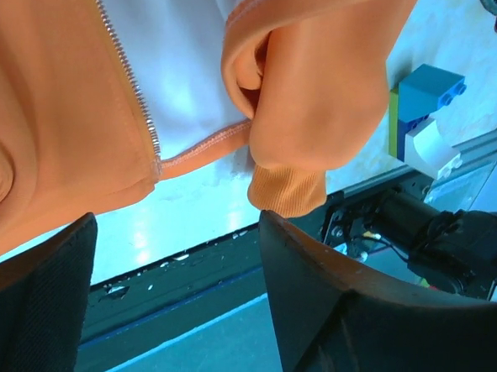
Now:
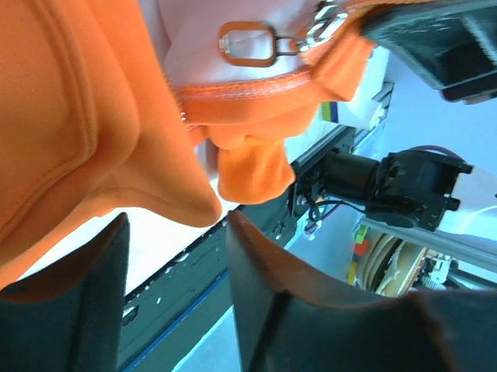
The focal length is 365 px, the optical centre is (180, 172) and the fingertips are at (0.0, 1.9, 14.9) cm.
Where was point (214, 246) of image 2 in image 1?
[219, 254]
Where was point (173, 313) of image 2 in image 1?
[165, 301]
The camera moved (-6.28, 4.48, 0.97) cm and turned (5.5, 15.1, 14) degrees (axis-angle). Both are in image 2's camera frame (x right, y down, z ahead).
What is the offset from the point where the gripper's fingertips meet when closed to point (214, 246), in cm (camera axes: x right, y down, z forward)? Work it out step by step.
Same point in image 1: (219, 254)
Lens distortion: small
Without the rotation = (219, 254) rotated by (-5.5, -15.1, -14) degrees = (147, 291)
Disparity in x = 147 - 214 = -67 px
Pixels from centre = 147 - 180 = -33 px
Depth = (focal length * move right - pixels from centre * move ahead) / disparity = (365 * (-6.28) - (-33) * 0.97) / (-67) = (-2292.2 - (-32.01)) / (-67) = -2260.19 / (-67) = 33.7 cm
Right of the camera = (x - centre x) * depth / focal length = (214 - 180) * 33.7 / 365 = 3.1 cm
Down from the camera = (y - centre y) * depth / focal length = (246 - 172) * 33.7 / 365 = 6.8 cm
Offset = (right, down, depth) - fingertips = (3.1, 6.8, 33.7) - (0.0, 1.9, 14.9) = (3.1, 4.9, 18.8) cm
If I closed now, would that point be between the fingertips? no
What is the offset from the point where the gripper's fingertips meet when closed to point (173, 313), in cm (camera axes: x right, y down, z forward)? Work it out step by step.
Same point in image 1: (165, 301)
Lens distortion: small
Without the rotation = (165, 301) rotated by (-5.5, -15.1, -14) degrees = (103, 359)
Disparity in x = 103 - 173 = -70 px
Pixels from centre = 103 - 180 = -77 px
Depth = (focal length * move right - pixels from centre * move ahead) / disparity = (365 * (-6.28) - (-77) * 0.97) / (-70) = (-2292.2 - (-74.69)) / (-70) = -2217.51 / (-70) = 31.7 cm
Right of the camera: about -0.6 cm
Down from the camera: about 12.4 cm
Offset = (right, down, depth) - fingertips = (-0.6, 12.4, 31.7) - (0.0, 1.9, 14.9) = (-0.6, 10.5, 16.8) cm
If I closed now, would that point be between the fingertips? no
